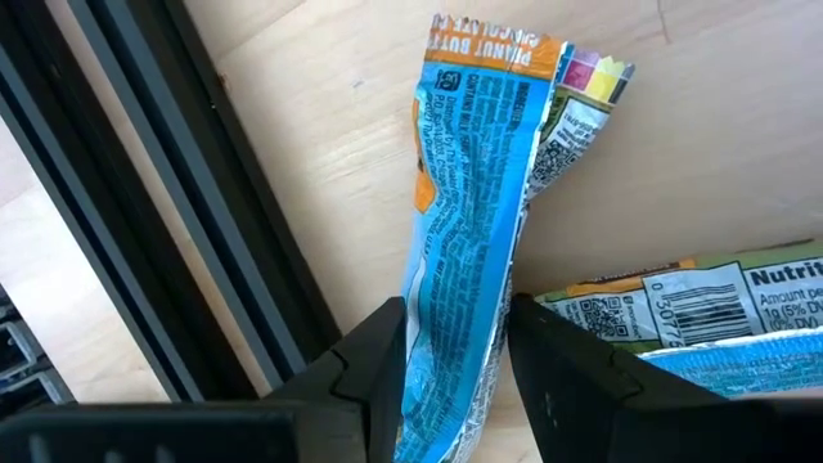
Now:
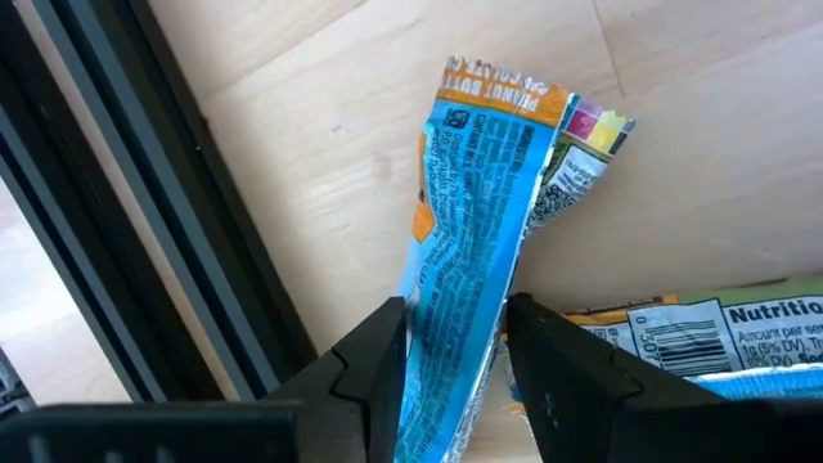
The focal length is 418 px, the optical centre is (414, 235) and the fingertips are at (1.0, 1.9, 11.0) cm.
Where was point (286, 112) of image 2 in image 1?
[304, 68]
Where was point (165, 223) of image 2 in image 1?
[181, 186]
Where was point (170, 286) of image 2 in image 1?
[189, 258]
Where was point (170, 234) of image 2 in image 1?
[187, 198]
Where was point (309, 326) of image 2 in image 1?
[328, 294]
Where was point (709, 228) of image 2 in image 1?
[737, 185]
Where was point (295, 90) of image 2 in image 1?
[314, 44]
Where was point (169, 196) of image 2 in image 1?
[184, 156]
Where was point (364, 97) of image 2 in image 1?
[387, 49]
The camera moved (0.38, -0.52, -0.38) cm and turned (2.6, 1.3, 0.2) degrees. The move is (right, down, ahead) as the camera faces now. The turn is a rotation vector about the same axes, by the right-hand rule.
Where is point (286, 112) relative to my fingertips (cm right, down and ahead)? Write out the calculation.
In image 1: (304, 68)
Lens distortion: small
With the camera's turn undone = (304, 68) rotated by (-2.6, -1.3, -0.2) degrees = (295, 89)
Shift in y = 89 - 112 = -23 px
Pixels from centre = 89 - 235 = -146 px
Depth = (focal length * move down - pixels from centre * move ahead) / shift = (418 * (-0.52) - (-146) * (-0.38)) / (-23) = (-217.36 - 55.48) / (-23) = -272.84 / (-23) = 11.9 cm
Right of the camera = (x - centre x) * depth / focal length = (286 - 414) * 11.9 / 418 = -3.6 cm
Down from the camera = (y - centre y) * depth / focal length = (112 - 235) * 11.9 / 418 = -3.5 cm
From the fingertips = (right, down, depth) - fingertips = (-3.6, -3.5, 11.9) - (1.0, 1.9, 11.0) = (-4.6, -5.4, 0.9) cm
Is that point where the fingertips would close? no
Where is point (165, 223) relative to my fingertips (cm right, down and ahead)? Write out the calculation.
In image 1: (181, 186)
Lens distortion: small
With the camera's turn undone = (181, 186) rotated by (-2.6, -1.3, -0.2) degrees = (169, 205)
Shift in y = 205 - 223 = -18 px
Pixels from centre = 205 - 235 = -30 px
Depth = (focal length * move down - pixels from centre * move ahead) / shift = (418 * (-0.52) - (-30) * (-0.38)) / (-18) = (-217.36 - 11.4) / (-18) = -228.76 / (-18) = 12.7 cm
Right of the camera = (x - centre x) * depth / focal length = (165 - 414) * 12.7 / 418 = -7.6 cm
Down from the camera = (y - centre y) * depth / focal length = (223 - 235) * 12.7 / 418 = -0.4 cm
From the fingertips = (right, down, depth) - fingertips = (-7.6, -0.4, 12.7) - (1.0, 1.9, 11.0) = (-8.6, -2.3, 1.7) cm
Is that point where the fingertips would close? no
